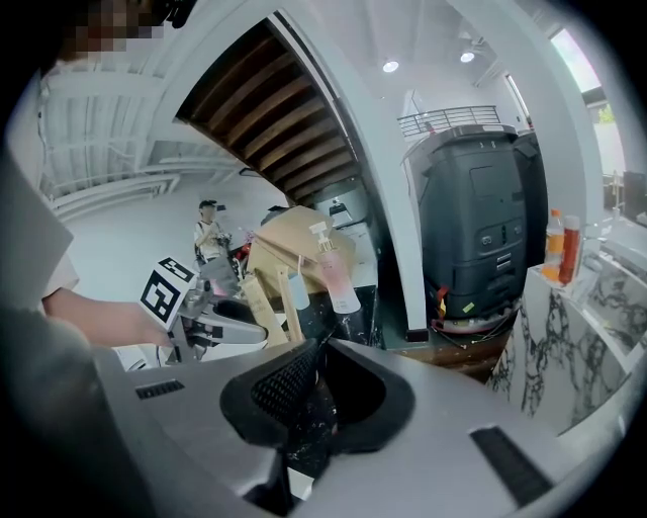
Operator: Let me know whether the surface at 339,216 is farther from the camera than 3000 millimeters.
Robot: no
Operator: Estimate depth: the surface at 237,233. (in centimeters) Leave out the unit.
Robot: 291.5
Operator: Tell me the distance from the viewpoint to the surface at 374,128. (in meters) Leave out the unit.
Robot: 0.484
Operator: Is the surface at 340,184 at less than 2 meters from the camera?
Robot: yes
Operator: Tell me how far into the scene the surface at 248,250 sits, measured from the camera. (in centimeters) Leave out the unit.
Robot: 101.1
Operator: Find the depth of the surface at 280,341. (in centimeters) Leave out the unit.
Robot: 23.2
